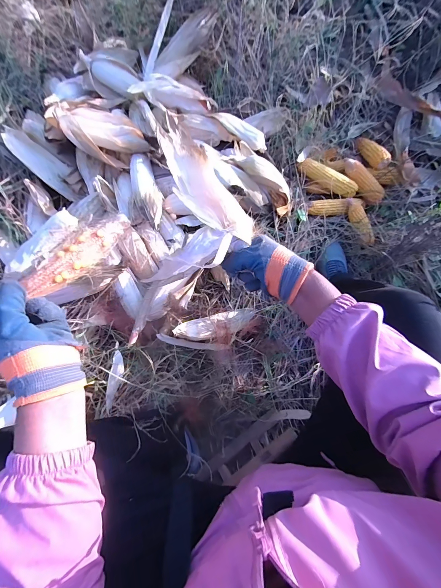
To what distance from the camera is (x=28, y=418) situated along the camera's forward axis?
0.262 meters

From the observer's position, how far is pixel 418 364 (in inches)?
11.54

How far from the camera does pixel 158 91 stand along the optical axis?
752 millimetres

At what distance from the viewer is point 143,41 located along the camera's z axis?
0.850 m

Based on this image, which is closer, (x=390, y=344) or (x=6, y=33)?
(x=390, y=344)

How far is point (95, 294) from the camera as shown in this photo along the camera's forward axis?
2.196 ft

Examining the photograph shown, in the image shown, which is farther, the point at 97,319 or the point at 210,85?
the point at 210,85

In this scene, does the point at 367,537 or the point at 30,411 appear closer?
the point at 367,537

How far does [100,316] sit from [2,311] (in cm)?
37.6

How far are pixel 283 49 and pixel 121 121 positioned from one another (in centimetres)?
50.6

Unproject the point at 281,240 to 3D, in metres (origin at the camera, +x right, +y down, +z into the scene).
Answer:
(0.174, -0.153, 0.755)

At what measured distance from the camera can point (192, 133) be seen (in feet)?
2.432

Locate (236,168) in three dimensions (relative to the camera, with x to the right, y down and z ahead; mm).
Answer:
(44, -338, 715)

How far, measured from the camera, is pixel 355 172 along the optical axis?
0.802 metres

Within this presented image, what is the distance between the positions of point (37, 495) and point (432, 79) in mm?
1449

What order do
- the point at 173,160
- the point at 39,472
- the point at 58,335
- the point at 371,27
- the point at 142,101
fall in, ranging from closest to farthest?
the point at 39,472, the point at 58,335, the point at 173,160, the point at 142,101, the point at 371,27

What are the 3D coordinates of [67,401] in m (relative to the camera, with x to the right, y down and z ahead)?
(-0.165, 0.116, 0.286)

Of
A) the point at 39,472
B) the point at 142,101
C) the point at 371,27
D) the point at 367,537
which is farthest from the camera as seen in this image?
the point at 371,27

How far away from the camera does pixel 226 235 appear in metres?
0.369

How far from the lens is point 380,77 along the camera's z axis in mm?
860

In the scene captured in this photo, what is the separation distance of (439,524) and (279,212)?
0.674 meters

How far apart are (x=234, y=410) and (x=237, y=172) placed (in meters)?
0.607

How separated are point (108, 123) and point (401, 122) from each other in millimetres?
898
